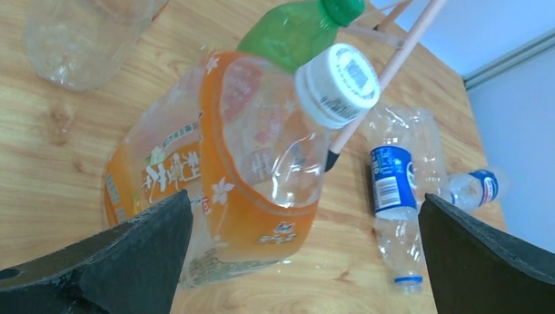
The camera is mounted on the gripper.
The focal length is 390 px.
The distance from the camera to the green bottle at column 294, row 29 is 11.6 inches.
The estimated depth of the orange-labelled bottle at column 236, row 170 from the camera is 6.6 inches.
The z-distance from the camera to the spot at pixel column 208, row 183 is 6.8 inches.
The 3D distance between the green bottle at column 294, row 29 and the orange-labelled bottle at column 236, row 170 comes to 6.5 inches.
